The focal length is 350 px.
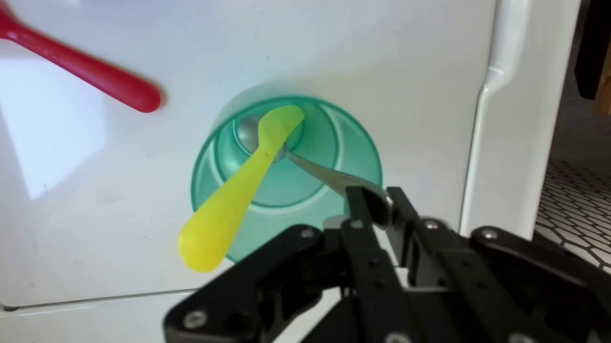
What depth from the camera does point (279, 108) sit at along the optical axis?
25.9 cm

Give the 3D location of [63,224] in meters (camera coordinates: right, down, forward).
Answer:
(-0.201, 0.042, 0.288)

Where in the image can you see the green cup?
(286, 224)

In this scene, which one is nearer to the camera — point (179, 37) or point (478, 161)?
point (179, 37)

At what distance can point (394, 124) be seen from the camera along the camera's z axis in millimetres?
305

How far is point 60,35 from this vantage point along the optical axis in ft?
0.805

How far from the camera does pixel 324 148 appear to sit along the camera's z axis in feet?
0.963

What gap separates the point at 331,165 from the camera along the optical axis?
0.298 metres

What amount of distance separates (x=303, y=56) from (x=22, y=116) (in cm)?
21.3

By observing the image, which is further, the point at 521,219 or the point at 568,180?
the point at 568,180

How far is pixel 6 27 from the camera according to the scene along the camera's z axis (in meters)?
0.232

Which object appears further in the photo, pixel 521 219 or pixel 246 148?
pixel 521 219

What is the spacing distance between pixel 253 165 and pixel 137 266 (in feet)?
0.641

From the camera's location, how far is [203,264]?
13.5 centimetres

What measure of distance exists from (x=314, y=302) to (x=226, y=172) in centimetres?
18.5

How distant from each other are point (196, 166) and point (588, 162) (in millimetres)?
1230

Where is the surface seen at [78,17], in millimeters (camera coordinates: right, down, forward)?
(-160, -109, 244)

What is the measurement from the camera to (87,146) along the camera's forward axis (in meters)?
0.271

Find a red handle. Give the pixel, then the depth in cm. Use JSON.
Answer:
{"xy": [86, 68], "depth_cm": 24.5}

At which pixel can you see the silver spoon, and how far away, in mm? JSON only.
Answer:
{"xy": [330, 177], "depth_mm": 187}

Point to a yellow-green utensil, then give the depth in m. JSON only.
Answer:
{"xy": [236, 193], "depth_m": 0.162}
